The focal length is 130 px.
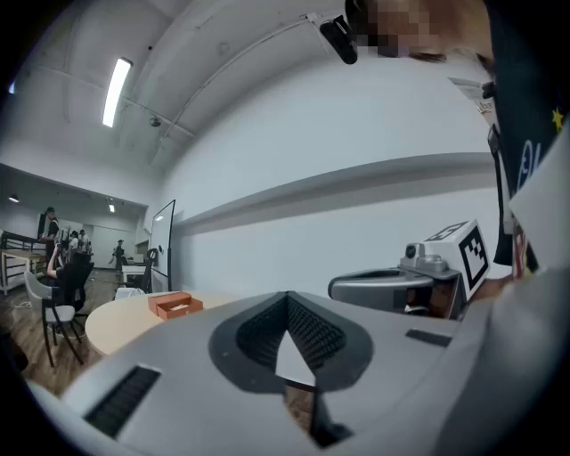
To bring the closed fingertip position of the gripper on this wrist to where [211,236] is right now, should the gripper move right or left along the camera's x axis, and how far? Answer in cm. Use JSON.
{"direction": "left", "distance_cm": 78.3}

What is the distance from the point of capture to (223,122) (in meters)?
1.39

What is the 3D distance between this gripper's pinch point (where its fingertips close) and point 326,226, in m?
0.70

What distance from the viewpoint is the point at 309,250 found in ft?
2.59

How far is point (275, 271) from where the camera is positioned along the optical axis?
0.88m

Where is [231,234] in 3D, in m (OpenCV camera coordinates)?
(-0.487, 0.066, 1.147)

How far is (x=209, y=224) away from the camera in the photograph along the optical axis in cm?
134.8

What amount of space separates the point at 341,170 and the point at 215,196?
3.316 ft

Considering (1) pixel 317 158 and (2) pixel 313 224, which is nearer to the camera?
(1) pixel 317 158

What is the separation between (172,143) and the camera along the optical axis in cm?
186.7

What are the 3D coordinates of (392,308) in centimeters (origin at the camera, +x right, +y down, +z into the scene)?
(9.3, 7.1, 8.9)

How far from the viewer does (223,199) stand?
1.02 meters

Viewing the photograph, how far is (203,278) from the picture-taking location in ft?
4.18

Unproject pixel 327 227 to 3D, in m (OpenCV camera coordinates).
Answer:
(0.242, 0.001, 0.761)

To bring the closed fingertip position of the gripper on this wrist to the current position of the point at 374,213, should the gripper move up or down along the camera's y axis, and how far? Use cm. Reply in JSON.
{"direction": "up", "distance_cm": 12.9}

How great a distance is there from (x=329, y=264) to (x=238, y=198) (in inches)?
29.69

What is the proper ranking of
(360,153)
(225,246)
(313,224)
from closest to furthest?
(360,153)
(313,224)
(225,246)

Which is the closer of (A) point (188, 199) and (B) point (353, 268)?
(B) point (353, 268)

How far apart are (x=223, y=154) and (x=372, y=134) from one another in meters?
1.26

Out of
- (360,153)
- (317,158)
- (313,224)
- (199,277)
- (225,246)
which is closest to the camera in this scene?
(360,153)

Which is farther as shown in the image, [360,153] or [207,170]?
[207,170]

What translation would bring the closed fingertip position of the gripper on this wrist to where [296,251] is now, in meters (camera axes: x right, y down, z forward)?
(0.057, 0.099, 0.719)

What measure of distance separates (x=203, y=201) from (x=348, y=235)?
1.29 metres

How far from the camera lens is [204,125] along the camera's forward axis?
173.0 centimetres

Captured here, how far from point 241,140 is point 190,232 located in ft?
4.31

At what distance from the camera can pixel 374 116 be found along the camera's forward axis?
0.56 metres

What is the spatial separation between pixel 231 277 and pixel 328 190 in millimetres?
1026
